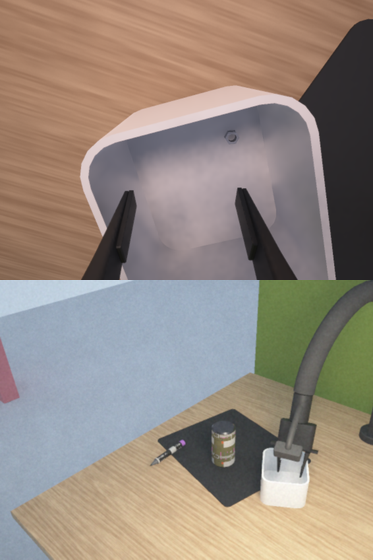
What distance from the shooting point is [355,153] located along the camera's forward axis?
192mm

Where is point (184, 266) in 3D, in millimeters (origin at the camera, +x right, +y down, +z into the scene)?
(-2, 105, 194)

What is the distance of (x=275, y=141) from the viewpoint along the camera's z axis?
157 millimetres

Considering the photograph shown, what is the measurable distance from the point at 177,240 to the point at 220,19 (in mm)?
186

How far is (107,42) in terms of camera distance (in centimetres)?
16.8

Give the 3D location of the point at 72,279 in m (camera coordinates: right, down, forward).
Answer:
(-0.113, 0.138, 0.228)

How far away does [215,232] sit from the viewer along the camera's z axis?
0.680ft

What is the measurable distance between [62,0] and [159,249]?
20.7cm

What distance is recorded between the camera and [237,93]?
0.407ft

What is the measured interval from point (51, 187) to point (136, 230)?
0.316ft

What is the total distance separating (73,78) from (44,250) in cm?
16.5

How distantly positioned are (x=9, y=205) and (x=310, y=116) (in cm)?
24.7

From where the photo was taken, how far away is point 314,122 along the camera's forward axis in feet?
0.340

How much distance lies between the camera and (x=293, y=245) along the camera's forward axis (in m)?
0.173

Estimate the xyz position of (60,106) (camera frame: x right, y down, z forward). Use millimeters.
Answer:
(-100, -26, 180)

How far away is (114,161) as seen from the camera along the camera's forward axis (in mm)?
148

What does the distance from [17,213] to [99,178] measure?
0.143m

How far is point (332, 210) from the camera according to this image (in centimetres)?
20.6
